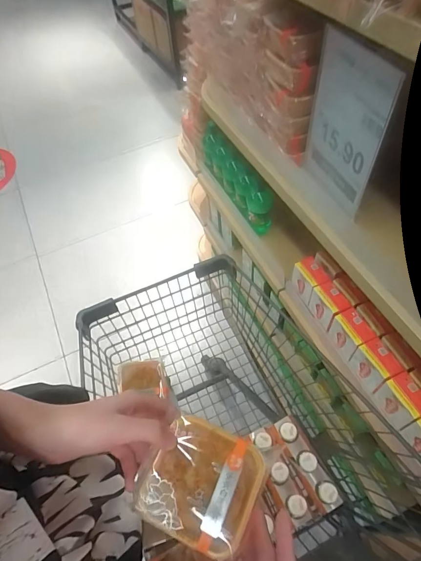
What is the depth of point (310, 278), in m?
0.689
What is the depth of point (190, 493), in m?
0.297
